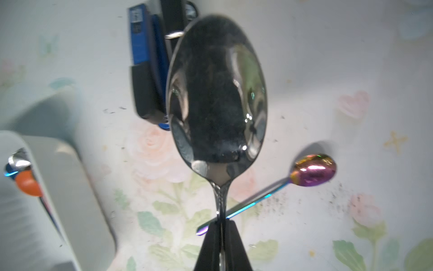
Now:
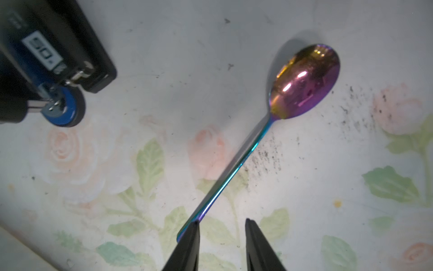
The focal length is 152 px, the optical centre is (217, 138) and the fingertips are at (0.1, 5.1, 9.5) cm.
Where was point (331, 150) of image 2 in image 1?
[318, 216]
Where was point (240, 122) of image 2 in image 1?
[269, 174]
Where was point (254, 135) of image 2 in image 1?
[274, 186]
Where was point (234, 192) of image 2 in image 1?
[247, 215]
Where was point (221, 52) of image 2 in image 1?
[273, 131]
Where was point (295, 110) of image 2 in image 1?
[304, 183]
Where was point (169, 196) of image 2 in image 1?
[204, 199]
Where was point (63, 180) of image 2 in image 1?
[141, 158]
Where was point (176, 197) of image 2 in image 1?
[209, 202]
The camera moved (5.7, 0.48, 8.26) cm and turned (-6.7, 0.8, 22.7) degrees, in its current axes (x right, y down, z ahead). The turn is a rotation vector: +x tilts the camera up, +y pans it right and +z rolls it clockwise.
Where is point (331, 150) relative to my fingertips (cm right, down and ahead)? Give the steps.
Match in image 1: (318, 216)
Lens distortion: small
Without the rotation = (318, 216) rotated by (6.7, -0.8, -22.7) degrees = (329, 153)
Parallax in y = 153 - 150 = 3 px, too small to triangulate
Depth by eye ~ 13.5 cm
Right of the camera ~ 10.2 cm
Down from the camera ~ 0.9 cm
From the fingertips = (right, down, depth) - fingertips = (10.2, 0.9, 13.5) - (0.1, 5.1, 9.5) = (10.1, -4.2, 4.0) cm
Between the fingers? no
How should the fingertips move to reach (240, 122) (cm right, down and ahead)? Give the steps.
Match in image 1: (269, 174)
Lens distortion: small
Without the rotation = (269, 174) rotated by (6.7, -0.8, -22.7) degrees = (272, 134)
Parallax in x = 272 - 240 = 32 px
Pixels from centre = 272 - 217 = 55 px
Depth = (focal length * move right - pixels from centre * move ahead) / parallax = (152 * 5.7 - 55 * 8.26) / 32 = (866.4 - 454.3) / 32 = 412.1 / 32 = 12.9 cm
Right of the camera = (x - centre x) * depth / focal length = (240 - 217) * 12.9 / 152 = 2.0 cm
Down from the camera = (y - centre y) * depth / focal length = (122 - 138) * 12.9 / 152 = -1.4 cm
From the fingertips = (right, down, depth) - fingertips = (2.0, -1.4, 12.9) - (0.1, 5.1, 9.5) = (1.9, -6.5, 3.4) cm
Between the fingers? no
